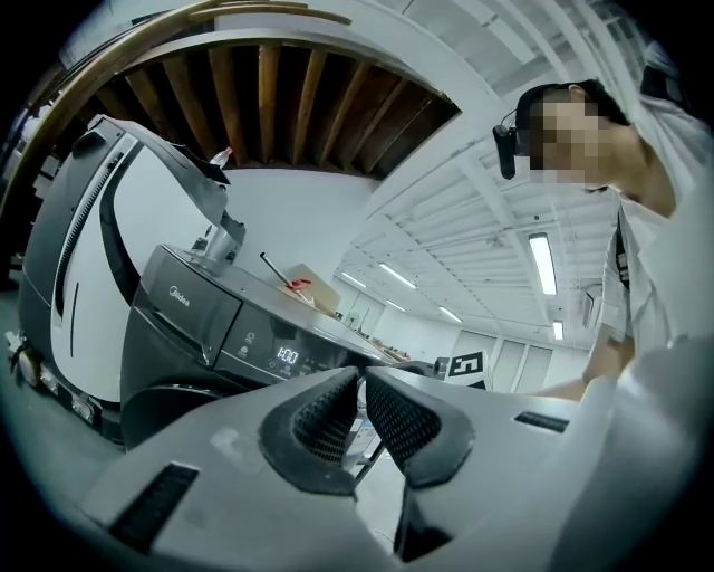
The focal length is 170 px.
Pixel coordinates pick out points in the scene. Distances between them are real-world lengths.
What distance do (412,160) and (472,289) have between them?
314.3 cm

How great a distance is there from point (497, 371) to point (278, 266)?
243.94 inches

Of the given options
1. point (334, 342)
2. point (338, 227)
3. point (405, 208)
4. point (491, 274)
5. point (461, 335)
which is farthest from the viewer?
point (461, 335)

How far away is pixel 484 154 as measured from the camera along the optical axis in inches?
41.69

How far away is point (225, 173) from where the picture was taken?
1.22m

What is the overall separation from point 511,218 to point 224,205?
2370 millimetres

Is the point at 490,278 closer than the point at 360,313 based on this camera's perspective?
Yes

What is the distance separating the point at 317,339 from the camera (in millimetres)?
281

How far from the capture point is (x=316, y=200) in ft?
5.43

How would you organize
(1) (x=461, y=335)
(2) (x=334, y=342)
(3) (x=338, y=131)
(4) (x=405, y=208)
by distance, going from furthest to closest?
(1) (x=461, y=335), (4) (x=405, y=208), (3) (x=338, y=131), (2) (x=334, y=342)

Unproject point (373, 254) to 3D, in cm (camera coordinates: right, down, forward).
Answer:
(35.8, -81.2, 431.4)

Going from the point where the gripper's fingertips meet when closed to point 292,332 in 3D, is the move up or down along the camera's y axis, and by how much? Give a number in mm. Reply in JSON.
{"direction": "down", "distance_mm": 25}

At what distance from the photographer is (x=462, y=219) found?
193.0 cm

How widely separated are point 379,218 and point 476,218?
58.46 inches

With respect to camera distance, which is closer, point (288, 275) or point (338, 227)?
point (288, 275)

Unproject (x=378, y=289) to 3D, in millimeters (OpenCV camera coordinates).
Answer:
(649, 151, 5605)

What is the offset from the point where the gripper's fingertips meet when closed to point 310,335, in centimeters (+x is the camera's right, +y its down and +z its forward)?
(-9.1, 3.3, 16.7)

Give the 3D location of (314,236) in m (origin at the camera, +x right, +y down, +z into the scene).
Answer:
(-0.475, -0.516, 1.698)

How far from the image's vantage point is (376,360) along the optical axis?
13.10 inches

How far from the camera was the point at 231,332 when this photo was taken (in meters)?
0.22

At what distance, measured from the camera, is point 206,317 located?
206mm

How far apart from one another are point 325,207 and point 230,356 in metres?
1.78

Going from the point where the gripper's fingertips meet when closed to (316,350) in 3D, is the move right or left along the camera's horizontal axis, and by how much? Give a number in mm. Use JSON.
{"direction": "left", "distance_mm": 83}

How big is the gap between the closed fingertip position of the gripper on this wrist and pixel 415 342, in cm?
614.6

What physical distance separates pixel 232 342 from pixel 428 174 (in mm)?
1855

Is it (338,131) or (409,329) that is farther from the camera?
(409,329)

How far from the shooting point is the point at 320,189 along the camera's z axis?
1658 mm
